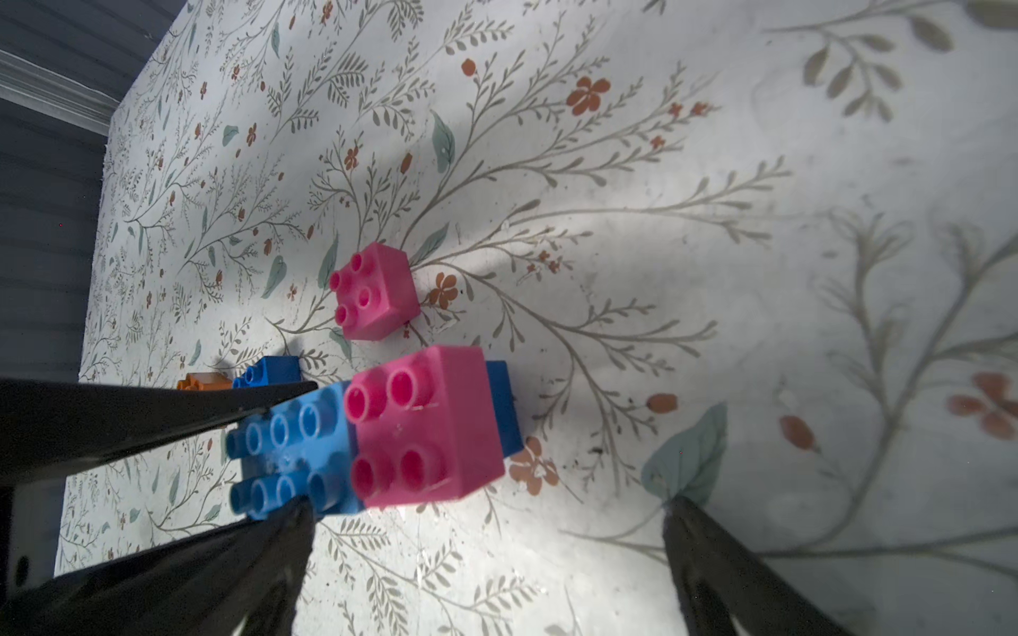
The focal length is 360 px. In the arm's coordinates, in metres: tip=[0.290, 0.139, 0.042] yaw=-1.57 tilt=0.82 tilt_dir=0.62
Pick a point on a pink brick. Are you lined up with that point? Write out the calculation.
Pink brick: pixel (419, 409)
Spot straight below the gripper: (548, 484)
Error right in the picture ~ -0.007 m
Error up in the picture ~ 0.027 m
Picture right, in the arm's axes = (cos(yaw), sin(yaw)) = (cos(-1.57), sin(-1.57)) = (0.001, -1.000)
Picture up, in the arm's axes = (-sin(yaw), cos(yaw)) = (1.000, 0.001)
Move = error right * picture right + error up * picture up = -0.007 * (0.001, -1.000) + 0.027 * (1.000, 0.001) = (0.027, 0.007) m
Target = tip + move = (0.290, 0.139) + (0.027, 0.007) = (0.317, 0.146) m
Distance to move = sqrt(0.027**2 + 0.007**2) = 0.028 m
Lined up (within 0.02 m)? 0.028 >= 0.02, so no
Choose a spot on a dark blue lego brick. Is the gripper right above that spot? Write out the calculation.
Dark blue lego brick: pixel (277, 369)
Spot straight below the gripper: (548, 484)
Error right in the picture ~ -0.160 m
Error up in the picture ~ 0.038 m
Picture right, in the arm's axes = (cos(yaw), sin(yaw)) = (cos(-1.57), sin(-1.57)) = (0.001, -1.000)
Picture up, in the arm's axes = (-sin(yaw), cos(yaw)) = (1.000, 0.001)
Move = error right * picture right + error up * picture up = -0.160 * (0.001, -1.000) + 0.038 * (1.000, 0.001) = (0.038, 0.160) m
Target = tip + move = (0.290, 0.139) + (0.038, 0.160) = (0.328, 0.299) m
Distance to move = sqrt(0.038**2 + 0.160**2) = 0.164 m
Lined up (within 0.02 m)? 0.164 >= 0.02, so no
